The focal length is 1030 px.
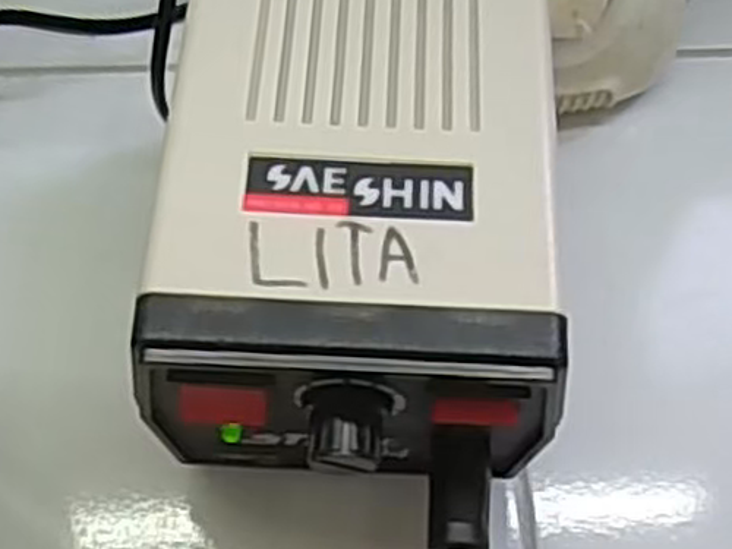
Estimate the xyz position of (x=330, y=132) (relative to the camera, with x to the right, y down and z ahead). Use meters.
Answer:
(-0.009, -0.035, 0.251)

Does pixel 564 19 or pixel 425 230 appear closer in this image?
pixel 425 230

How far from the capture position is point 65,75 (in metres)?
0.368

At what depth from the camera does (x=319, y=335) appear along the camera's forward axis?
227mm

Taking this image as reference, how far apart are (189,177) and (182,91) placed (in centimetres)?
2.6

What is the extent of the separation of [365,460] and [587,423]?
0.096 m

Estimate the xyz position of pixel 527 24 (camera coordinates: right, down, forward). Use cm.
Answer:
(4.3, -6.6, 26.8)

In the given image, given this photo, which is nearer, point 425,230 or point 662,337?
point 425,230

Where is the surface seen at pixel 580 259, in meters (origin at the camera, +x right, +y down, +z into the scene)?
(0.070, -0.005, 0.337)

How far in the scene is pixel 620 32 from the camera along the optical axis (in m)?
0.329

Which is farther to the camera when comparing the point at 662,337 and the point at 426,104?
the point at 662,337

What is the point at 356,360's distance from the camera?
0.744 feet

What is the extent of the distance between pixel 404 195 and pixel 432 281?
0.024m

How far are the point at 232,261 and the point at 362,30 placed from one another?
0.075m

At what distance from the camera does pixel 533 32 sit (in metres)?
0.266

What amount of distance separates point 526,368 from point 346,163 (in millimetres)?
65

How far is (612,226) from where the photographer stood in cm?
34.3

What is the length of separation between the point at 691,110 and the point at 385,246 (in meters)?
0.176

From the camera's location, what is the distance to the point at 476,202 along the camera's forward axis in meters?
0.243

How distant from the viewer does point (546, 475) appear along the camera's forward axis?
0.303m

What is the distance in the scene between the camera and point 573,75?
33.3cm
